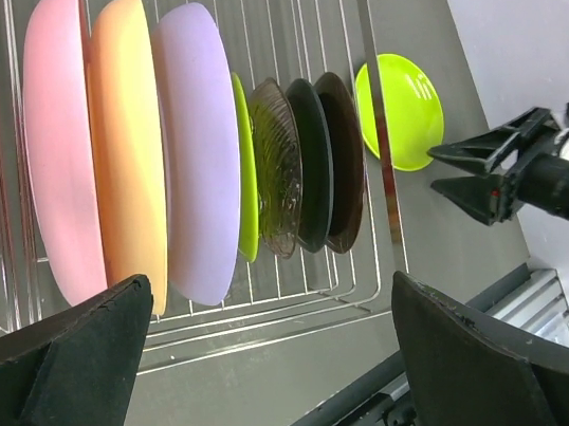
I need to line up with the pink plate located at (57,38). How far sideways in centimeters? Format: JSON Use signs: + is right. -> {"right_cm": -9.2}
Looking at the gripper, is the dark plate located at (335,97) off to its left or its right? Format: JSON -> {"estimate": "right"}
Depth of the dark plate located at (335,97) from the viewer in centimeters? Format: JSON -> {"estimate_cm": 32.0}
